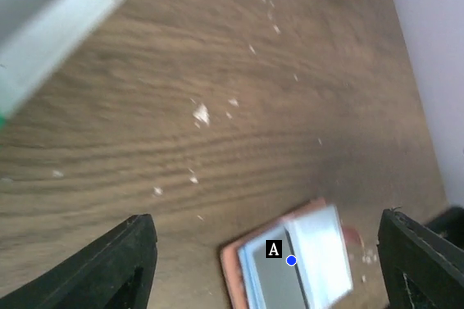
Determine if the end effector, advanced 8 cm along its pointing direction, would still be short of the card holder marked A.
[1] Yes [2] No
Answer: 1
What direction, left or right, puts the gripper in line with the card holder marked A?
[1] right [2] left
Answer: 1
